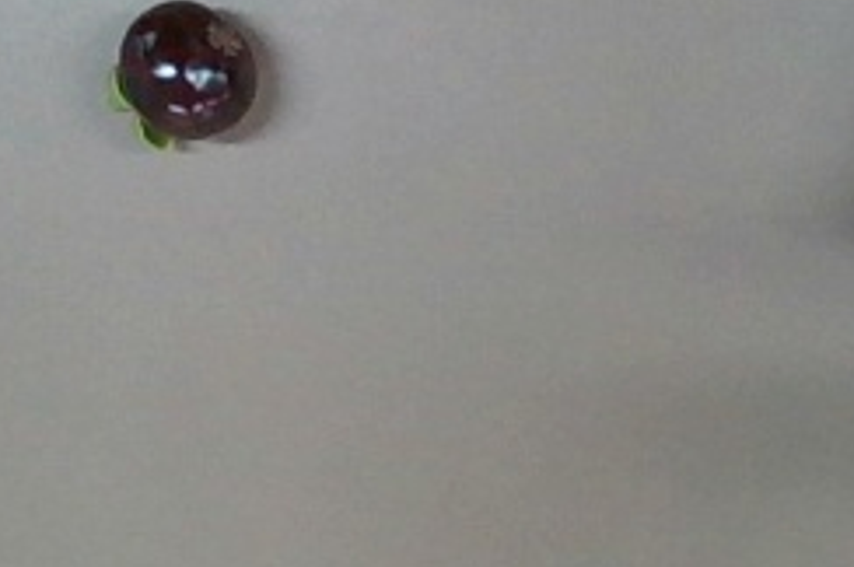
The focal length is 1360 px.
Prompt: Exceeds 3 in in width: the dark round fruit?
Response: No.

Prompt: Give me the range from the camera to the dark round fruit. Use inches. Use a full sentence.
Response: The camera is separated from the dark round fruit by 22.7 in.

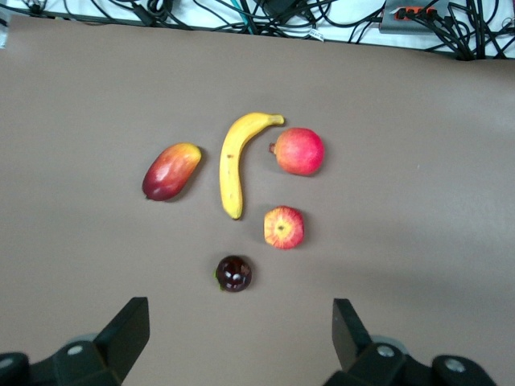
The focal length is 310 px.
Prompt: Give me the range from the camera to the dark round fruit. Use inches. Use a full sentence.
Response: The camera is separated from the dark round fruit by 19.8 in.

